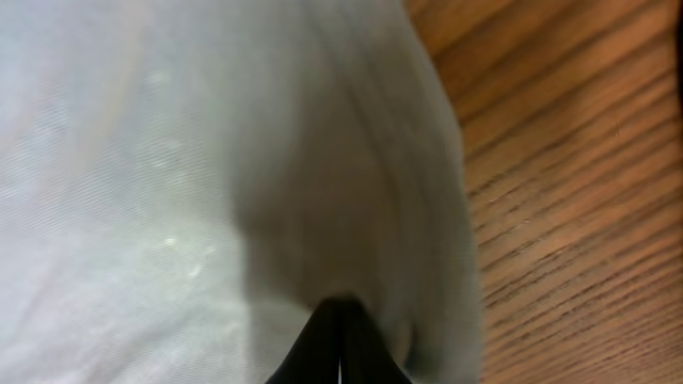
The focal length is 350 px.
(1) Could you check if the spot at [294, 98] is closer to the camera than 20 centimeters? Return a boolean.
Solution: True
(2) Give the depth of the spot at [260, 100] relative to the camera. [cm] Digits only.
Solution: 8.9
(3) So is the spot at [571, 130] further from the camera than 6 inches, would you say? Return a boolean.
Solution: False
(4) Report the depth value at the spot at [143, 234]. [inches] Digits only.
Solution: 4.1
